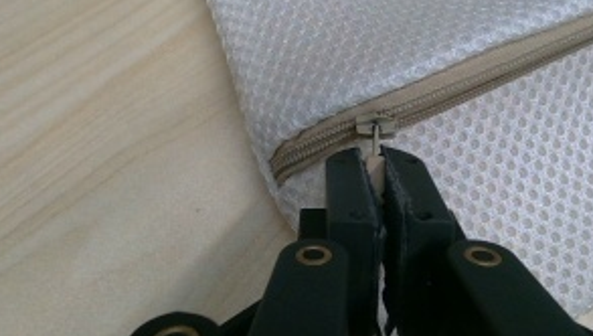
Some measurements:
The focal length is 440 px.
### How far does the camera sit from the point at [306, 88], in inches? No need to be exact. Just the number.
4

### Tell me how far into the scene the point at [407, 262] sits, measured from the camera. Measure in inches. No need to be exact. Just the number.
3

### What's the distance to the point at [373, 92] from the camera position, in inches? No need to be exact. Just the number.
4

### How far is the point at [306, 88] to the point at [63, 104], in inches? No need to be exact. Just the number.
3

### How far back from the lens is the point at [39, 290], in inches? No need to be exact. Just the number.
5

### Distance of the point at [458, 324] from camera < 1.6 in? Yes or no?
no

